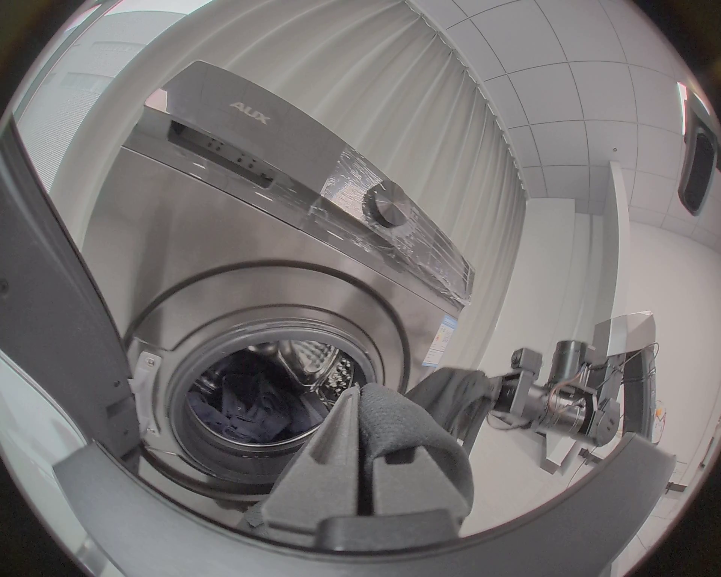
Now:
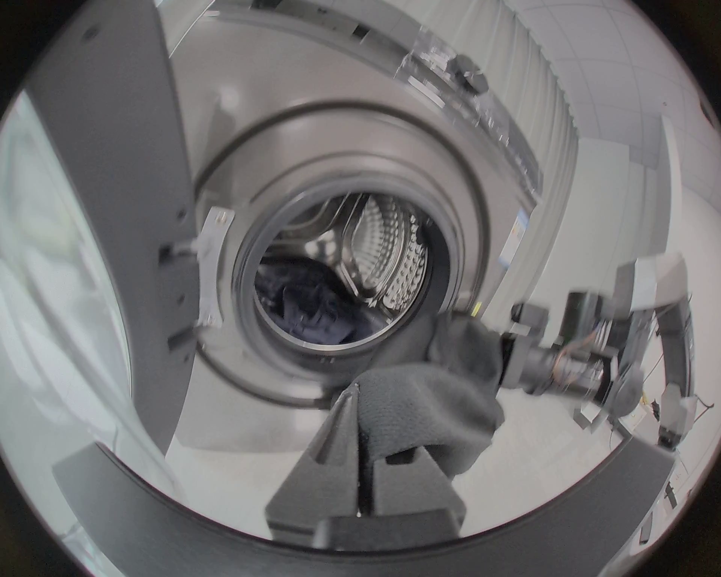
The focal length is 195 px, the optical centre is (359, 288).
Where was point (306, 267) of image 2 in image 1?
[246, 359]
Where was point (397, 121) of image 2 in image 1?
[304, 274]
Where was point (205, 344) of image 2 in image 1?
[148, 445]
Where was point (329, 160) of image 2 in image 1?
[238, 317]
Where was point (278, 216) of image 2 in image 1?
[196, 366]
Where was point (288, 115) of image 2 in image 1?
[198, 280]
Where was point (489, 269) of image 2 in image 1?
[411, 377]
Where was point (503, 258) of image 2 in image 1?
[428, 362]
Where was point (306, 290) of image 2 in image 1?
[245, 380]
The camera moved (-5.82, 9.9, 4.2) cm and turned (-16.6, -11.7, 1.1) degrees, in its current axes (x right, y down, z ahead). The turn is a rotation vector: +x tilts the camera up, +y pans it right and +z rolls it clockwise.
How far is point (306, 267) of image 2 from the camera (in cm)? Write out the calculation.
In image 1: (246, 359)
Lens distortion: too large to triangulate
Depth by eye ~ 50.9 cm
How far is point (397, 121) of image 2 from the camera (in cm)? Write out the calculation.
In image 1: (304, 274)
Lens distortion: too large to triangulate
Depth by eye ~ 16.3 cm
